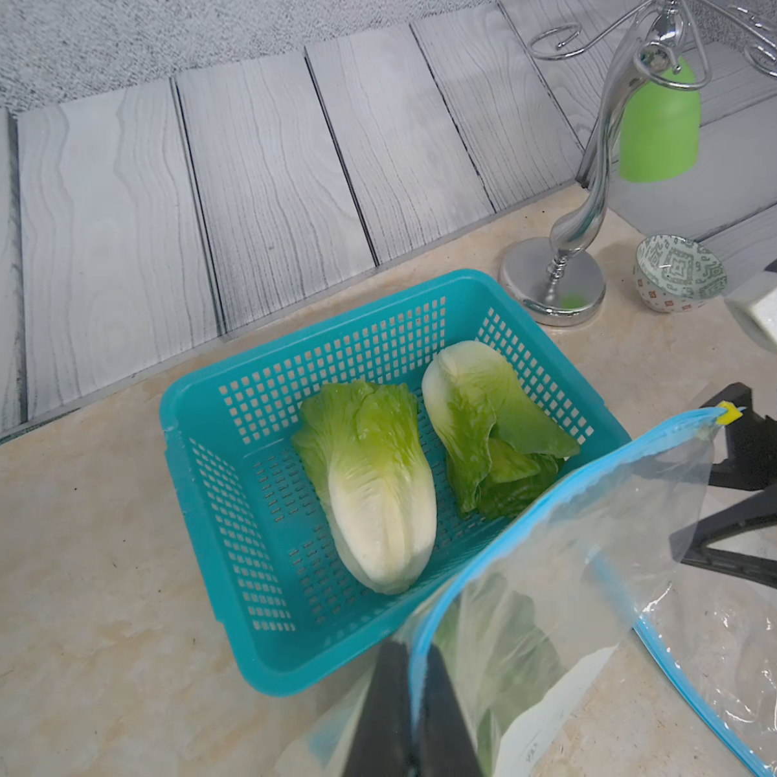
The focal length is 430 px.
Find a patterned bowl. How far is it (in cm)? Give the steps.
Position in the image: (677, 270)
Endpoints: (633, 273), (726, 273)
Size in the image = 726 − 633 = 93 px
Physical size ≈ 11.8 cm
Depth = focal length × physical size ÷ size in the image = 430 × 11.8 ÷ 93 = 54.6 cm
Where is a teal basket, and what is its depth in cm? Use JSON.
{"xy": [302, 619], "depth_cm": 37.1}
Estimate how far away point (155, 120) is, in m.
0.383
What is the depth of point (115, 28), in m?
0.340
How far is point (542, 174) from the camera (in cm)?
69.1
